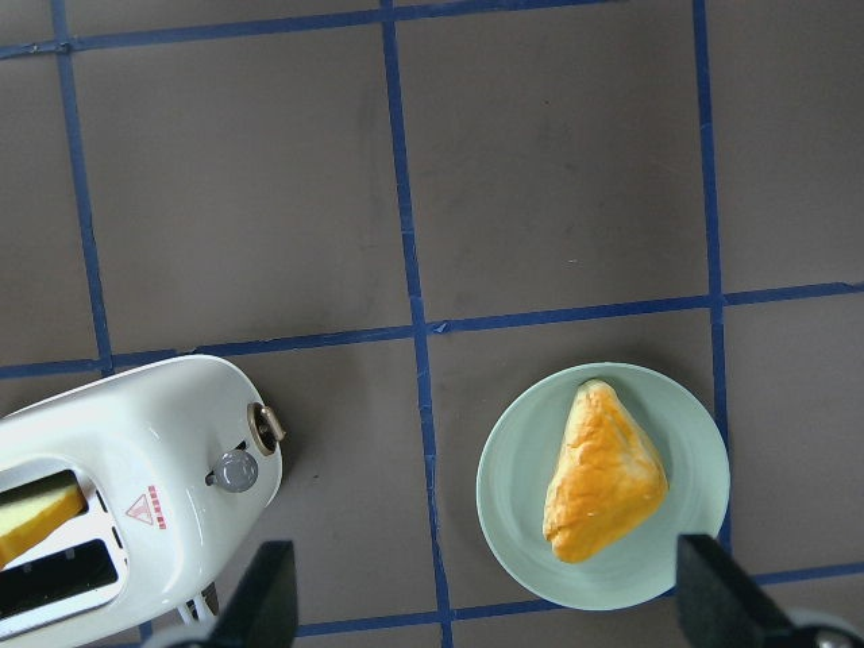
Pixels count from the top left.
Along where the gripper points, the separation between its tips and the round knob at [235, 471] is 188 millimeters.
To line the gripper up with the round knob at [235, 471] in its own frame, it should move 124 millimeters left and 46 millimeters down.
